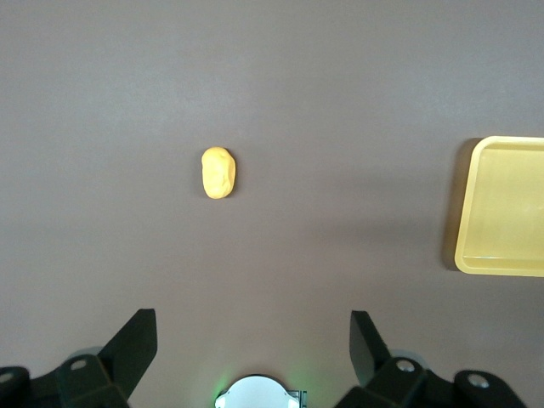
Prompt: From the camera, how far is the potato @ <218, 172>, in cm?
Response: Roughly 57.9 cm from the viewpoint.

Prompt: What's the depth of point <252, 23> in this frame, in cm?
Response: It's roughly 57.2 cm from the lens.

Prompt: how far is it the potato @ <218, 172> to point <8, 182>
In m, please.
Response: Roughly 0.437 m.

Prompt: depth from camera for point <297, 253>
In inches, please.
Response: 25.9 in.

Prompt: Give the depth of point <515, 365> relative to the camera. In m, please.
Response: Estimated at 0.684 m.

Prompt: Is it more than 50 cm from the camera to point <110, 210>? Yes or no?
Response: Yes.

